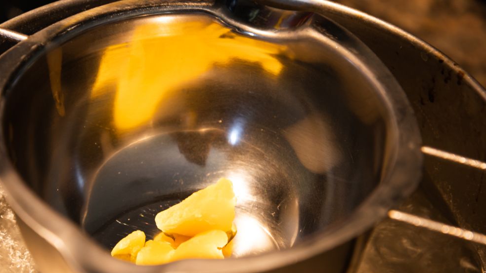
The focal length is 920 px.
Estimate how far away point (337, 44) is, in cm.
28.3
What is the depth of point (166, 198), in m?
0.315
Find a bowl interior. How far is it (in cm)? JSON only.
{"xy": [198, 128], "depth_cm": 32.2}
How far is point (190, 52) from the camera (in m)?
0.307
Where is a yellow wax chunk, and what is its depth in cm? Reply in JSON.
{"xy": [201, 211], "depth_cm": 28.5}
